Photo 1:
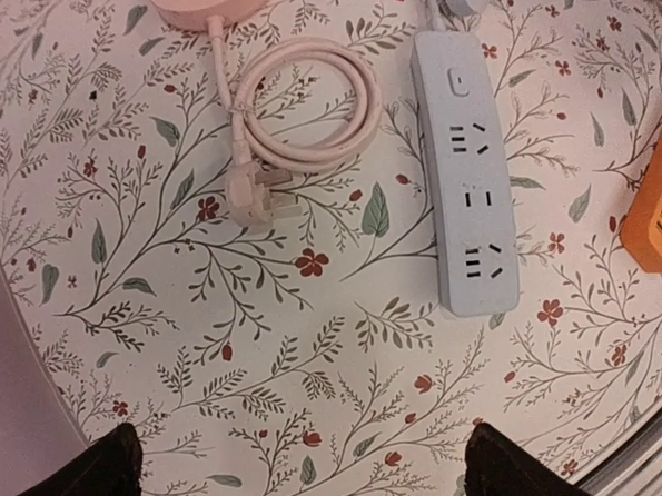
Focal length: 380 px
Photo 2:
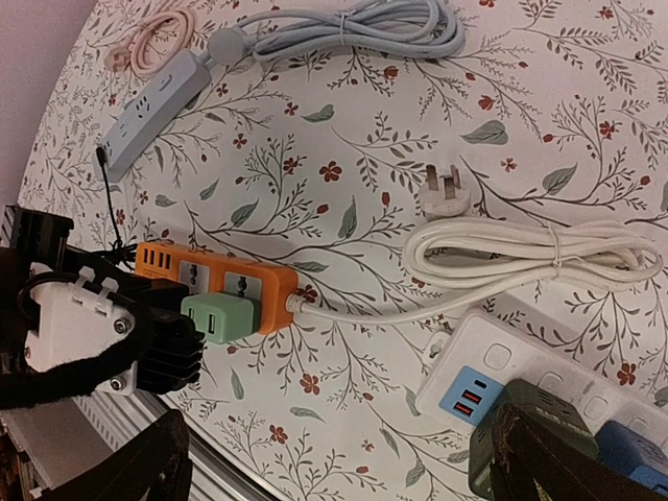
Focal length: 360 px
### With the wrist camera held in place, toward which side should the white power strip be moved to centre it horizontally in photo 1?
Left

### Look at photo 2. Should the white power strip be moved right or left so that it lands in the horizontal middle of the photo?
Left

